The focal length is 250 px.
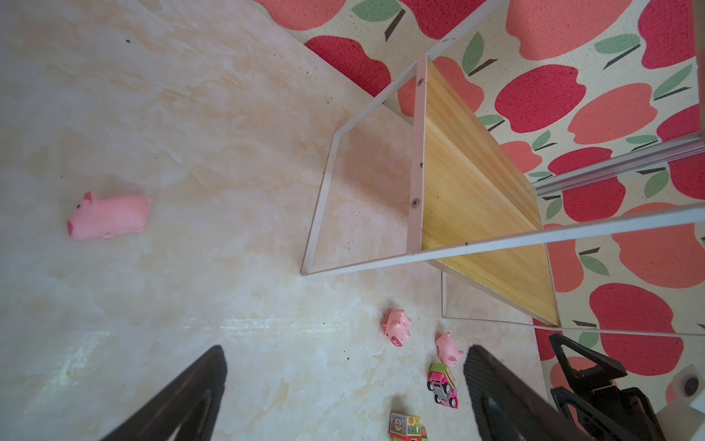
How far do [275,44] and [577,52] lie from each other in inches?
19.22

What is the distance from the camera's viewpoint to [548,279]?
33.0cm

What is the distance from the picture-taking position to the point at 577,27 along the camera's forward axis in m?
0.373

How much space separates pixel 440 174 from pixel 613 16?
41.9 centimetres

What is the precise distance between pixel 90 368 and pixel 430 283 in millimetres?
419

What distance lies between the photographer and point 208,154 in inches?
9.99

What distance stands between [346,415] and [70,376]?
244 millimetres

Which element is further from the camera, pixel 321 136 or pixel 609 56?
pixel 609 56

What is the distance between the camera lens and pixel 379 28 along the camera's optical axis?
1.221 ft

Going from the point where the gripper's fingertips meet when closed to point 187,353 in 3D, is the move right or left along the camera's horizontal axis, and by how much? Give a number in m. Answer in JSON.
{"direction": "left", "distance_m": 0.132}

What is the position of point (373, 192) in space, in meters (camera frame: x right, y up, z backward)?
(0.042, 0.034, -0.399)

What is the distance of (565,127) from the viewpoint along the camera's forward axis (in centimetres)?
56.5

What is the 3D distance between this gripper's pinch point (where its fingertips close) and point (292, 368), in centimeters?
19.5

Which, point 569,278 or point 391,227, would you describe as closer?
point 391,227

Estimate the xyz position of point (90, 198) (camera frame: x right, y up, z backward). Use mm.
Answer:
(-177, 11, -170)

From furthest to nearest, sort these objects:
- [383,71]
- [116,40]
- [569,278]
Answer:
[569,278], [383,71], [116,40]

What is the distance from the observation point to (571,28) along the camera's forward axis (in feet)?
1.228

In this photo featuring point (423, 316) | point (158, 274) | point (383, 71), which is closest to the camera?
point (158, 274)

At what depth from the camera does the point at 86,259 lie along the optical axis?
0.182 metres

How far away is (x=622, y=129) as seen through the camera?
1.854 ft

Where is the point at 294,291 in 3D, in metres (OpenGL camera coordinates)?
(-0.059, -0.080, -0.276)

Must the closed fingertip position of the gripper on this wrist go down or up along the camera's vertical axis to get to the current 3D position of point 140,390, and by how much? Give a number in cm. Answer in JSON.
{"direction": "down", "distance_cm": 7.1}

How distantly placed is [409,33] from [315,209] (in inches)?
11.59

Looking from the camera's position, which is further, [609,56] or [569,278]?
[569,278]

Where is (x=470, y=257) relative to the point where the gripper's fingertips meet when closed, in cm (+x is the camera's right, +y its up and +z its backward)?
(10.8, 1.7, -11.9)

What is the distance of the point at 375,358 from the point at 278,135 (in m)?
0.297

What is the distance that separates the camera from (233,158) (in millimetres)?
270
